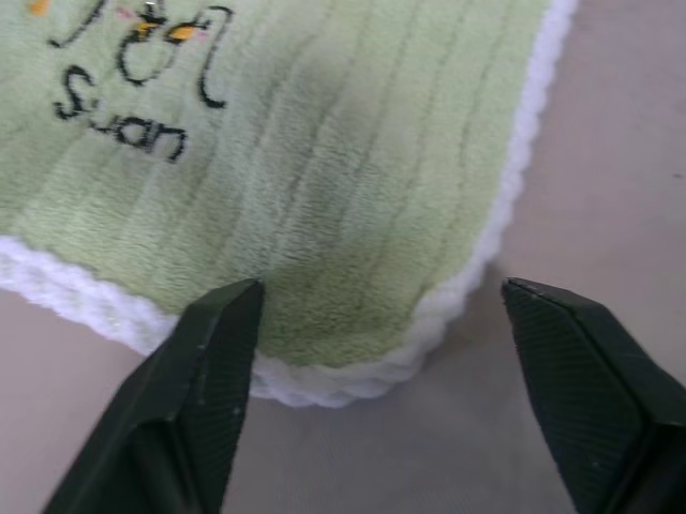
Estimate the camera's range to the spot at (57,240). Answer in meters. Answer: It's roughly 0.099m from the lens.
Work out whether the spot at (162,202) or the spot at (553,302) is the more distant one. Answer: The spot at (162,202) is further away.
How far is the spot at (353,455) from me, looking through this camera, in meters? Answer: 0.096m from the camera.
